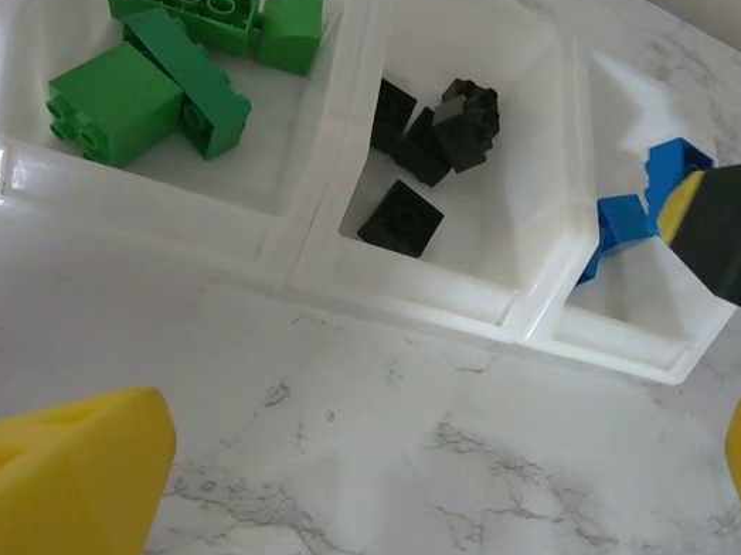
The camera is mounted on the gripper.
### The green brick at <114, 105> sits toward which compass direction, west or east, if this photo was taken with the camera level and looking north?
West

### If this image were projected onto a thin screen and watched from in front of the screen, would the blue lego at <675, 159> appear to the right or left of the green brick at <114, 105>?
Right

